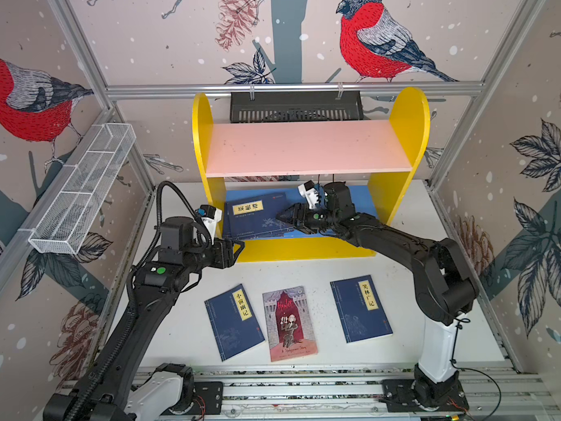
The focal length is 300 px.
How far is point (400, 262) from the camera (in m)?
0.597
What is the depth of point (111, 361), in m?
0.424
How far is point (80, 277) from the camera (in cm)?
85.1
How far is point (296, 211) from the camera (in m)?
0.819
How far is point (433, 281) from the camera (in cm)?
51.7
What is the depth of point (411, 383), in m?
0.757
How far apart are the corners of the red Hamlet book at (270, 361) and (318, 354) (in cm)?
13.3
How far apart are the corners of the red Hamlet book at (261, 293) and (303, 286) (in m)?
0.132
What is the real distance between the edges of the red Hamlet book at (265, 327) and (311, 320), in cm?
13.2
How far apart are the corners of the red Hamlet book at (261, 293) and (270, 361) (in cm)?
19.4
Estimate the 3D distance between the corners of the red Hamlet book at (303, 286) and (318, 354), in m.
0.191
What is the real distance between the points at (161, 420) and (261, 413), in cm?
24.3
